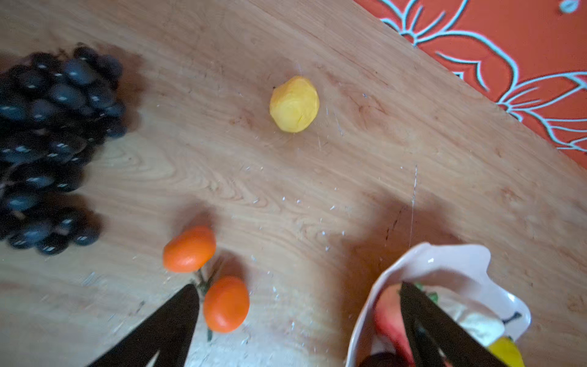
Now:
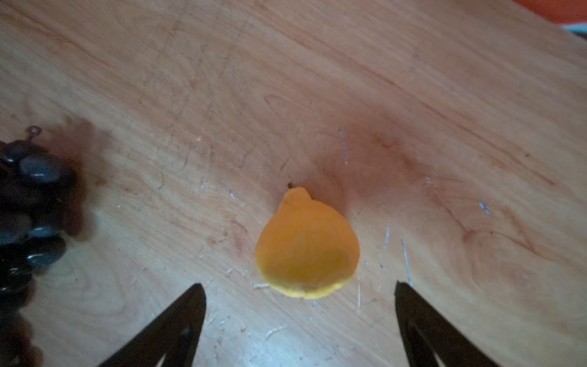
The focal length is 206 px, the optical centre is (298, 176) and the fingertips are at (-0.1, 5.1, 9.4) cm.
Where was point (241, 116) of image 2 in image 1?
[238, 49]
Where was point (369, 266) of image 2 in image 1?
[321, 126]
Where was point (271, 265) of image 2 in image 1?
[280, 111]
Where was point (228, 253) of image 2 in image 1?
[244, 128]
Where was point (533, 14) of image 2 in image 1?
[369, 12]
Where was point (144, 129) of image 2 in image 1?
[170, 54]
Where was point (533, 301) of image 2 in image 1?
[388, 133]
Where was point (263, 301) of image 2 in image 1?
[269, 152]
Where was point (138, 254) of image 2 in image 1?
[180, 135]
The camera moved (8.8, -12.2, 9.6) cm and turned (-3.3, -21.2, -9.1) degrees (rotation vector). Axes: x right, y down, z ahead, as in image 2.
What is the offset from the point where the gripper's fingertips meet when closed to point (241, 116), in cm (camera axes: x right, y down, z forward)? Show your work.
Match in image 1: (238, 49)
Lens distortion: small
With the camera's turn undone = (238, 49) rotated by (3.3, 21.2, 9.1) degrees = (337, 33)
Shift in x = 337 - 241 = 96 px
Pixels from centre = 337 - 298 = 39 px
Depth = (focal length * move right - pixels from centre * move ahead) / shift = (206 * 8.8 - 39 * 9.6) / 96 = (1812.8 - 374.4) / 96 = 1438.4 / 96 = 15.0 cm
Right of the camera: about -4.1 cm
Down from the camera: about -4.1 cm
From the fingertips = (right, down, depth) - fingertips = (-4.1, -4.1, 15.0) - (-0.1, 5.1, 9.4) = (-4.0, -9.2, 5.6) cm
Between the fingers? no
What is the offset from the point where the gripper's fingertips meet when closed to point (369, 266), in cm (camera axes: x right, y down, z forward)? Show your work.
Match in image 1: (321, 126)
Lens distortion: small, but non-square pixels can throw off triangulation
Depth: about 14.3 cm
Right of the camera: about 4.9 cm
Down from the camera: about 5.8 cm
From the fingertips = (right, down, depth) - fingertips = (4.9, 5.8, 14.3) - (-0.1, 5.1, 9.4) = (5.0, 0.7, 4.9) cm
Between the fingers? no
